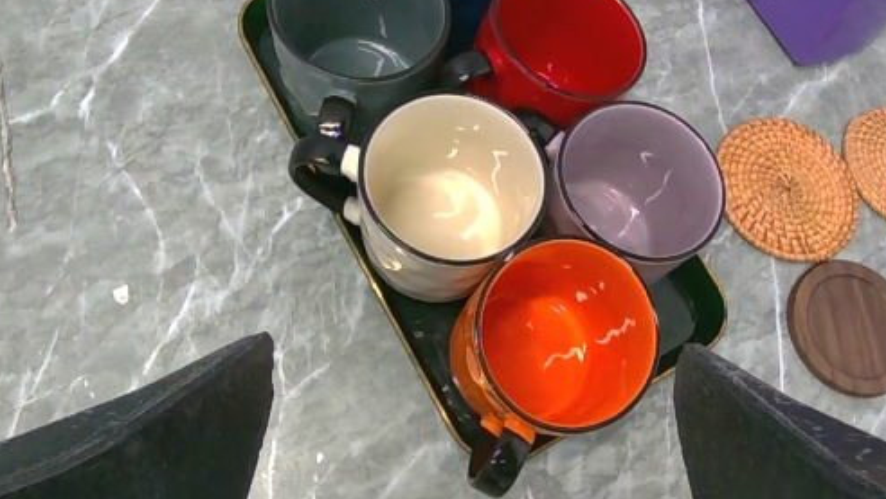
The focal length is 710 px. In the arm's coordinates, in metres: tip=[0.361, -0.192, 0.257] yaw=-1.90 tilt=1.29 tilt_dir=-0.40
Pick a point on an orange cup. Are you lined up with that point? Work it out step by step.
Orange cup: pixel (557, 335)
Where the gripper would land if lowered vertically: (386, 480)
Gap right in the image ≈ 0.086 m
Gap up in the image ≈ 0.078 m
Image right, in the arm's axes = (cos(yaw), sin(yaw)) = (cos(-1.90), sin(-1.90)) = (-0.323, -0.946)
Image up, in the arm's axes = (-sin(yaw), cos(yaw)) = (0.946, -0.323)
Move = gap right × image right + gap up × image up = 0.086 × (-0.323, -0.946) + 0.078 × (0.946, -0.323) = (0.046, -0.107) m
Target = tip + move = (0.361, -0.192) + (0.046, -0.107) = (0.407, -0.299) m
Distance to move = √(0.046² + (-0.107)²) = 0.116 m
Lined up (within 0.02 m)? 0.116 ≥ 0.02, so no
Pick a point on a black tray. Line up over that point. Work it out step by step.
Black tray: pixel (688, 296)
Where the gripper would land if lowered vertically: (386, 480)
Gap right in the image ≈ 0.174 m
Gap up in the image ≈ 0.113 m
Image right, in the arm's axes = (cos(yaw), sin(yaw)) = (cos(-1.90), sin(-1.90)) = (-0.323, -0.946)
Image up, in the arm's axes = (-sin(yaw), cos(yaw)) = (0.946, -0.323)
Move = gap right × image right + gap up × image up = 0.174 × (-0.323, -0.946) + 0.113 × (0.946, -0.323) = (0.051, -0.201) m
Target = tip + move = (0.361, -0.192) + (0.051, -0.201) = (0.412, -0.393) m
Distance to move = √(0.051² + (-0.201)²) = 0.207 m
Lined up already (within 0.02 m)? 0.207 ≥ 0.02, so no
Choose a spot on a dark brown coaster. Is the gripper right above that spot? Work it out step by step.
Dark brown coaster: pixel (849, 321)
Where the gripper would land if lowered vertically: (386, 480)
Gap right in the image ≈ 0.283 m
Gap up in the image ≈ 0.105 m
Image right, in the arm's axes = (cos(yaw), sin(yaw)) = (cos(-1.90), sin(-1.90)) = (-0.323, -0.946)
Image up, in the arm's axes = (-sin(yaw), cos(yaw)) = (0.946, -0.323)
Move = gap right × image right + gap up × image up = 0.283 × (-0.323, -0.946) + 0.105 × (0.946, -0.323) = (0.008, -0.302) m
Target = tip + move = (0.361, -0.192) + (0.008, -0.302) = (0.369, -0.494) m
Distance to move = √(0.008² + (-0.302)²) = 0.302 m
Lined up (within 0.02 m)? 0.302 ≥ 0.02, so no
